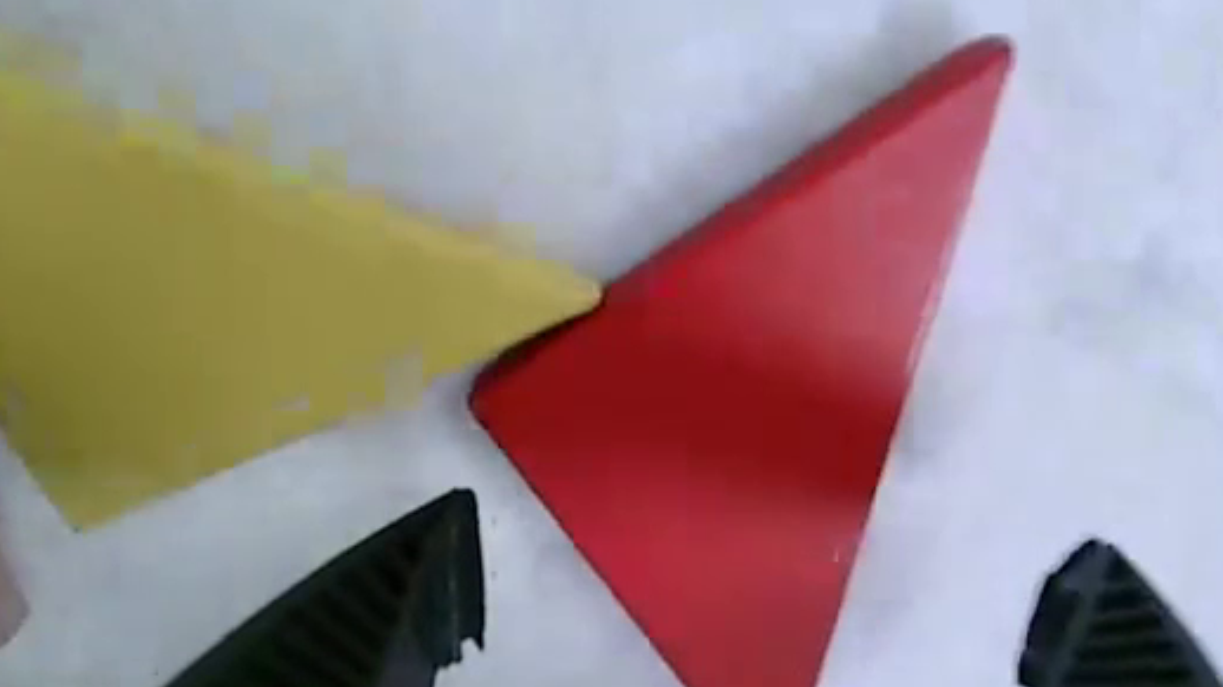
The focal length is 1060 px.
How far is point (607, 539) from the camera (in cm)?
12.3
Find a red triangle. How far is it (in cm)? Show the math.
Position in the image: (749, 400)
Endpoints: (574, 319), (898, 421)
Apparent size = sqrt((898 - 574)^2 + (421 - 319)^2) = 340 px
Real size: about 3.8 cm
Depth = focal length * real size / apparent size = 1060 * 3.8 / 340 = 11.8 cm
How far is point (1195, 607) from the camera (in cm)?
13.6
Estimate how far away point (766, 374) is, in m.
0.117
